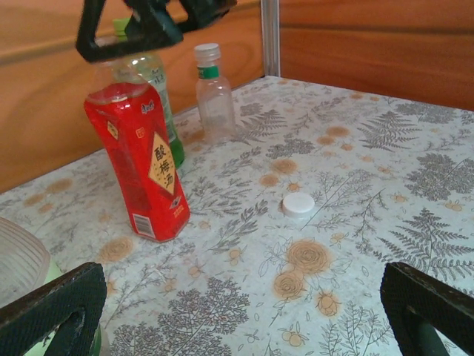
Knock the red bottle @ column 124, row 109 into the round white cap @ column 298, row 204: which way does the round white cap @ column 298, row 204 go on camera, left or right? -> Right
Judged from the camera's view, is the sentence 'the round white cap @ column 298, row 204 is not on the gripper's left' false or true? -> True
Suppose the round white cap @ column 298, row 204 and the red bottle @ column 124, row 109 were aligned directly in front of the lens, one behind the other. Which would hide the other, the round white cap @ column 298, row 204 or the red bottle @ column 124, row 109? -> The red bottle
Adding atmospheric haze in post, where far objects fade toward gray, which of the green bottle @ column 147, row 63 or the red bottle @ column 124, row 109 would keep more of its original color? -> The red bottle
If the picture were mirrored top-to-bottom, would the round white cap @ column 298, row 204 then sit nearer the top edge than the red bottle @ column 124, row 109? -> Yes
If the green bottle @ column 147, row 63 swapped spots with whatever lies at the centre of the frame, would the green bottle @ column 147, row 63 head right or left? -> Right
